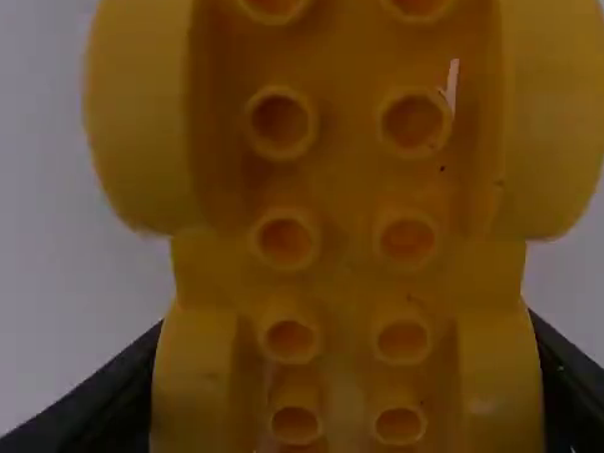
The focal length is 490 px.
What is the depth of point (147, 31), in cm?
5.4
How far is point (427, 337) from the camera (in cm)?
7.1
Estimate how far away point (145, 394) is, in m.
0.069
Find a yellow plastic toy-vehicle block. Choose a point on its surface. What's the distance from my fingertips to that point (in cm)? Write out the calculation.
Where the fingertips would meet: at (348, 335), depth ≈ 9.5 cm
Yellow plastic toy-vehicle block: at (342, 91), depth ≈ 6.2 cm
Ahead = object depth - fingertip depth = 6.2 - 9.5 = -3.3 cm
Right of the fingertips ≈ -0.1 cm
Down from the fingertips ≈ -4.3 cm
Total distance = √(ahead² + right² + down²) = √((-3.3)² + (-0.1)² + (-4.3)²) = 5.4 cm
